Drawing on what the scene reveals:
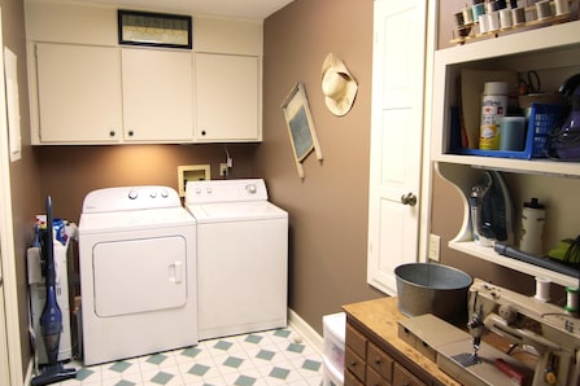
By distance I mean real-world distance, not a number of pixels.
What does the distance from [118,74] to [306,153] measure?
5.22 feet

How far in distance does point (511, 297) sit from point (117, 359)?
2522 mm

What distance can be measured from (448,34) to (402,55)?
0.88 feet

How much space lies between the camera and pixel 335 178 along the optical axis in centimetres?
268

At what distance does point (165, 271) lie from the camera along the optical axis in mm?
2850

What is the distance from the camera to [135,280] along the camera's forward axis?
2.77 metres

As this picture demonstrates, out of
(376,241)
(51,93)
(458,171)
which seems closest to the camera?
(458,171)

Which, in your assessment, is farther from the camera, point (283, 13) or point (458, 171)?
point (283, 13)

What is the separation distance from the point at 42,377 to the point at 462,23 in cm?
292

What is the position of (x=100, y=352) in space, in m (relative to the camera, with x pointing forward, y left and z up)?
(2.76, 1.26, -1.06)

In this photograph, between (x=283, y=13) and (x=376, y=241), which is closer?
(x=376, y=241)

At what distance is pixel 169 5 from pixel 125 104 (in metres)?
0.83

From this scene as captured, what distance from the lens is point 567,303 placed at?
3.80 ft

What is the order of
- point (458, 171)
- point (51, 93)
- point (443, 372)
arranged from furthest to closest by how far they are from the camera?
point (51, 93) > point (458, 171) > point (443, 372)

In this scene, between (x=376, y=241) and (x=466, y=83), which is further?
(x=376, y=241)

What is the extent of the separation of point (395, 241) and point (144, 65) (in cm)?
235

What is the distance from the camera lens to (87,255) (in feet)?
8.67

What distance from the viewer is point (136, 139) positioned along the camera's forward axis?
3279mm

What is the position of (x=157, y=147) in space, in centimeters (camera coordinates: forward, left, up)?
(362, 117, 41)

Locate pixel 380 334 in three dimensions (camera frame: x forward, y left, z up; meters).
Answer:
(1.54, -0.32, -0.51)

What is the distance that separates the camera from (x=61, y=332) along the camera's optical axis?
268 cm

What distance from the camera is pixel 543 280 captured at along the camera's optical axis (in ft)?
4.11

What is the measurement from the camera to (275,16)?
3.30 metres
